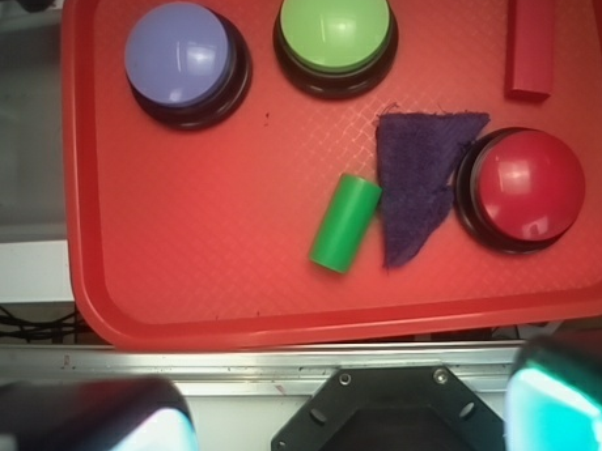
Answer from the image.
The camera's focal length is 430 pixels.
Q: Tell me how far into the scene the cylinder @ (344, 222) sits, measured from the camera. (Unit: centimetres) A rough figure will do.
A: Looks like 28cm.
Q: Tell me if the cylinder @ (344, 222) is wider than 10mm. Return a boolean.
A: true
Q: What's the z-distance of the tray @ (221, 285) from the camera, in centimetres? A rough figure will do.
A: 29cm or so.
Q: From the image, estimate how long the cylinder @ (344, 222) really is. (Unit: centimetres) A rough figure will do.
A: Estimated 6cm.
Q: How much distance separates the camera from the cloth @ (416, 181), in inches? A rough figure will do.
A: The camera is 11in from the cloth @ (416, 181).
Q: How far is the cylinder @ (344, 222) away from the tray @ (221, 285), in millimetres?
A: That's roughly 95mm.
